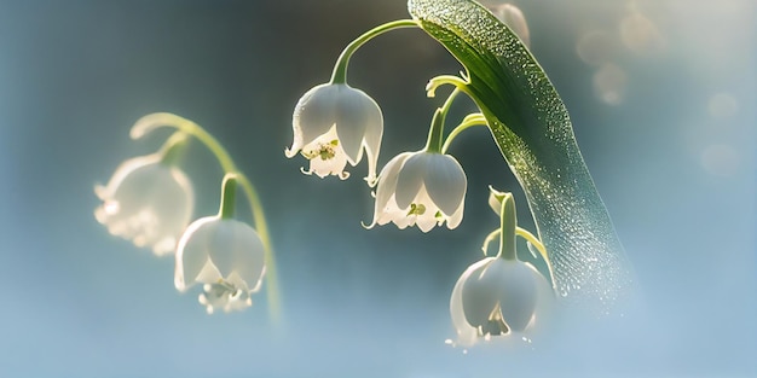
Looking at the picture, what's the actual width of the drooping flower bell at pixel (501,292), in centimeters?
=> 0.8 centimeters
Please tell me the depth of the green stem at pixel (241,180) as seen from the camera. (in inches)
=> 4.0 inches
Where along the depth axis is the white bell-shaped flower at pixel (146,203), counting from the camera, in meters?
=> 0.094 meters
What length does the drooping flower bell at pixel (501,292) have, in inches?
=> 0.5 inches
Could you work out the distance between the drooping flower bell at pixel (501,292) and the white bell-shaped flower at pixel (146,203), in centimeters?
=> 3.3 centimeters
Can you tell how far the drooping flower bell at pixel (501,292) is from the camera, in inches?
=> 3.2 inches
